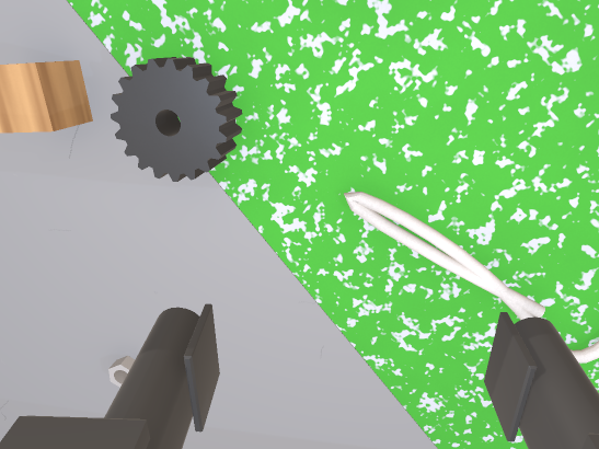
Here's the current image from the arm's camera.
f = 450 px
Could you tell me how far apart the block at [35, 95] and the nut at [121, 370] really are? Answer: Around 16.6 cm.
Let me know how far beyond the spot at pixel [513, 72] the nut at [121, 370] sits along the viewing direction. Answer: It's 10.0 cm deeper.
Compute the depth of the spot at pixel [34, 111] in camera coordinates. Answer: Roughly 19.6 cm.
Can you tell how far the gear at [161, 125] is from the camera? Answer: 19.9 cm, roughly.
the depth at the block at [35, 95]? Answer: Around 19.4 cm.
